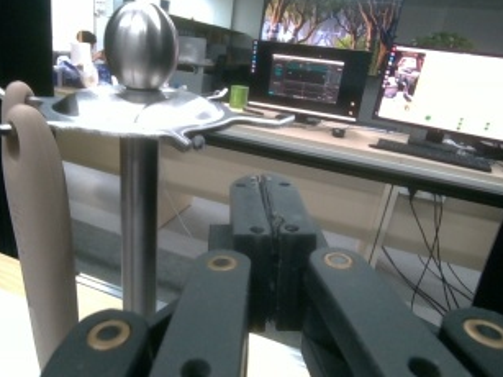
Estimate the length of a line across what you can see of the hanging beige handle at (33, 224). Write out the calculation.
Real size ≈ 2.2 cm
Edge pixels: (13, 228), (70, 219)
Size in the image = √((70 − 13)² + (228 − 219)²) = 58 px
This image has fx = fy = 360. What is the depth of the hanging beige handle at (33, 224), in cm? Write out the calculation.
Depth = focal length × real size ÷ size in the image = 360 × 2.2 ÷ 58 = 13.7 cm
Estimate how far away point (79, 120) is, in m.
0.133
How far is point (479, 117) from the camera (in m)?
1.560
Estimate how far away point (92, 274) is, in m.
1.659
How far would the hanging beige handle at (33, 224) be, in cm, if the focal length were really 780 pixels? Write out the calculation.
Depth = focal length × real size ÷ size in the image = 780 × 2.2 ÷ 58 = 29.6 cm
